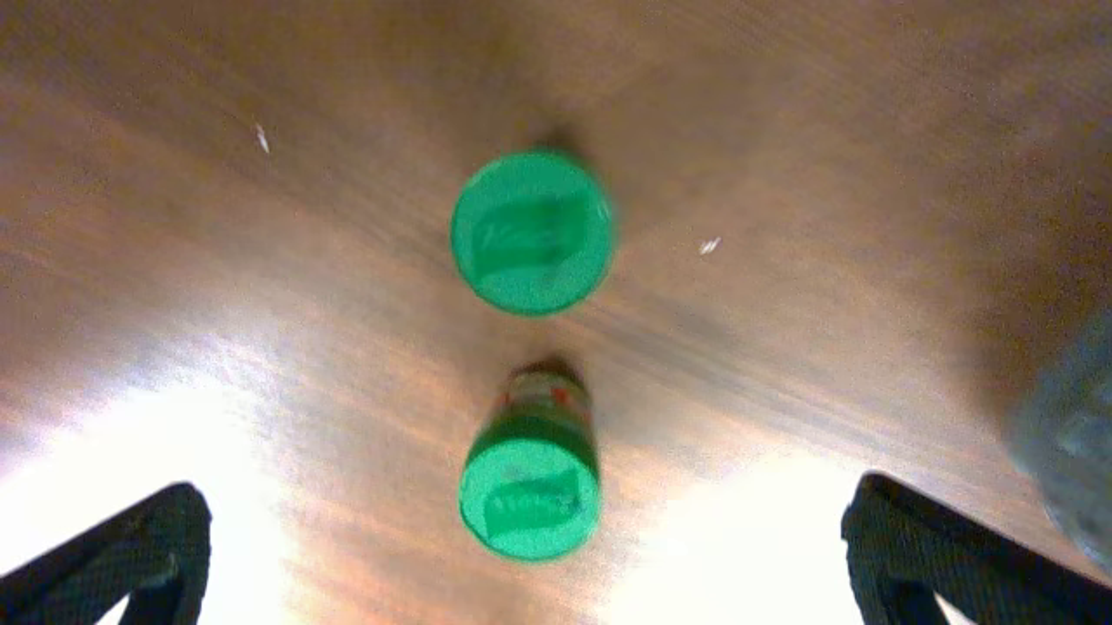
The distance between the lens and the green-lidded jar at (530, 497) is 25.4cm.
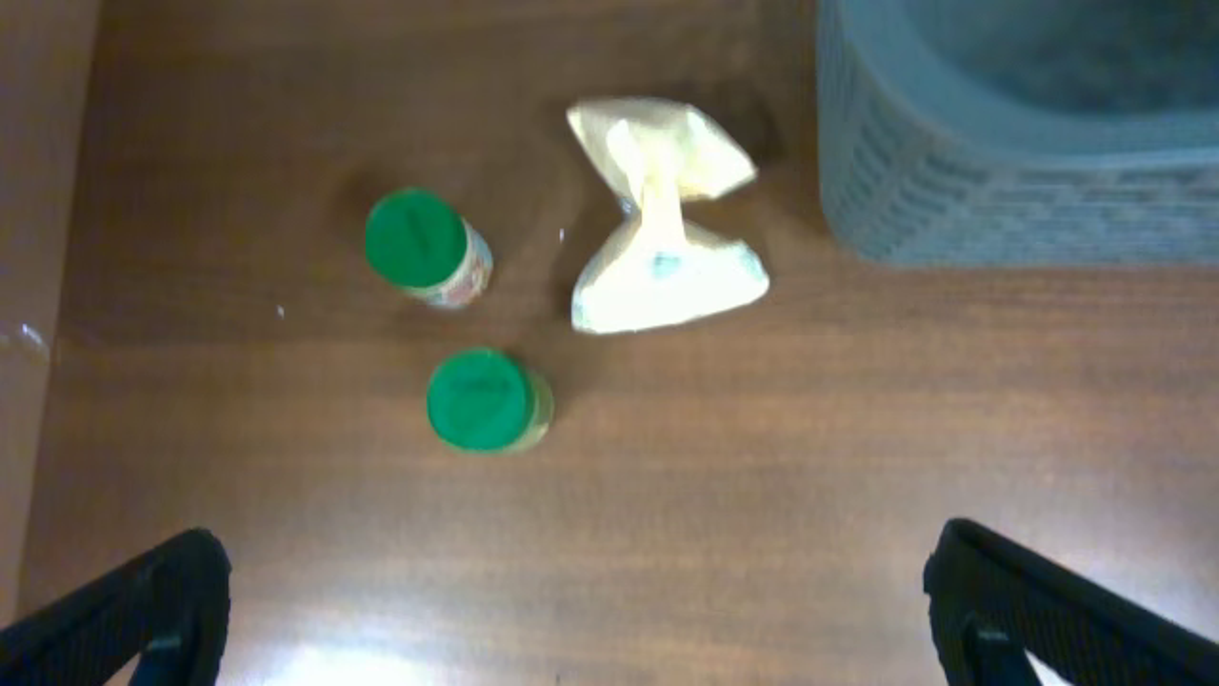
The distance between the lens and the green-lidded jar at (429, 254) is 41.3cm.
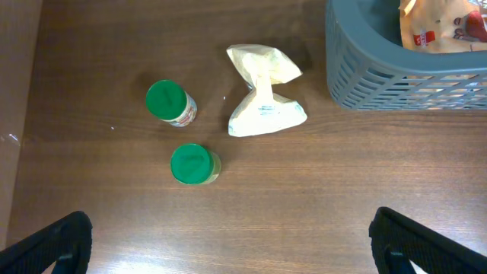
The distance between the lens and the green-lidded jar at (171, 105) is 41.5cm.
